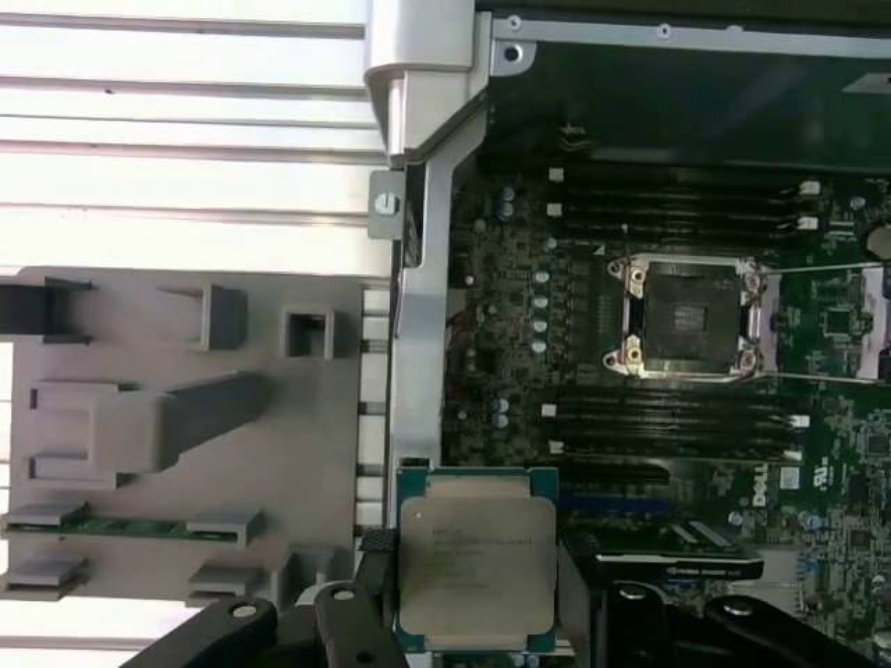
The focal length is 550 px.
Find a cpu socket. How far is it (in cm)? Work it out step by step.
Location: (694, 326)
Edges: (624, 314), (767, 322)
Size in pixels = sqrt((767 - 624)^2 + (322 - 314)^2) = 143 px
Real size: about 8.4 cm
Distance from the camera = focal length * real size / size in pixels = 550 * 8.4 / 143 = 32.3 cm
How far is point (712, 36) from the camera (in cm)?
18.2
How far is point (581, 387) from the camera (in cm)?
33.4
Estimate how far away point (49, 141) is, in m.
0.346
